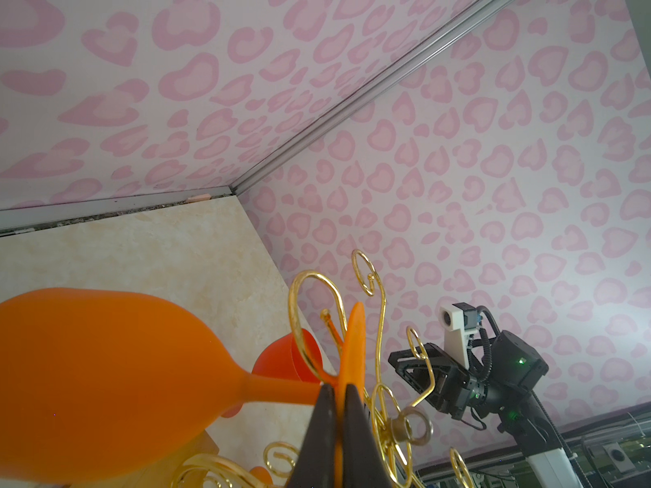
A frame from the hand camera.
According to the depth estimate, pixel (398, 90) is 65.0 centimetres from the camera.
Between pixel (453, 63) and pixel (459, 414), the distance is 66.1 centimetres.
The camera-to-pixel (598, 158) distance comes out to 59.5 centimetres.
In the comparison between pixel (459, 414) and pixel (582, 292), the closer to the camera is pixel (459, 414).
